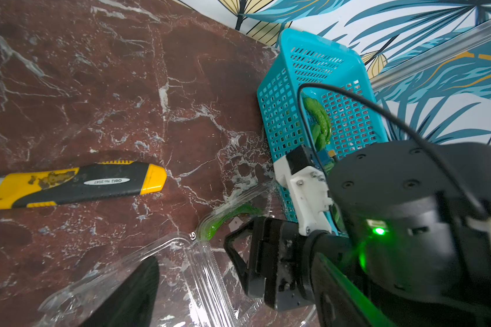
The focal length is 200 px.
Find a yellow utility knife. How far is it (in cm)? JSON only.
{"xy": [115, 178], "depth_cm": 19.8}
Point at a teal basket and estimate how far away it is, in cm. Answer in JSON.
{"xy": [311, 60], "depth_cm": 35.9}
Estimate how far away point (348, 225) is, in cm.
13.1
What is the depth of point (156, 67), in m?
0.27
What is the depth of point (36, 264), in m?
0.17
